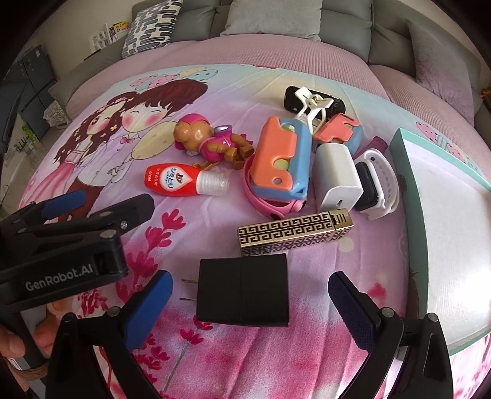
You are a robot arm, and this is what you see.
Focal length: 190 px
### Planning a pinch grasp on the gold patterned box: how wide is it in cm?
2.0

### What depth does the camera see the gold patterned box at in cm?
11.6

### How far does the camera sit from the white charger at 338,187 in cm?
10.9

